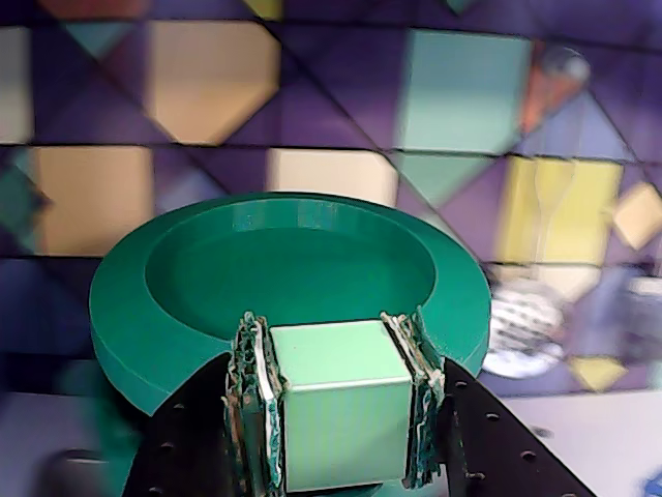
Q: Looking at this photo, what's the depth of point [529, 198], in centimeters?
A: 41.5
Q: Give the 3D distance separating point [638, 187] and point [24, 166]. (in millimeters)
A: 373
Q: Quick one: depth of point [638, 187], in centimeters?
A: 41.9
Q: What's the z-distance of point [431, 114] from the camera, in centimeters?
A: 39.2
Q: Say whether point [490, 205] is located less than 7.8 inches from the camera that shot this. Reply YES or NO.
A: NO.
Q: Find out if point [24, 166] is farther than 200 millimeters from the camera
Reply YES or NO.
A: YES.
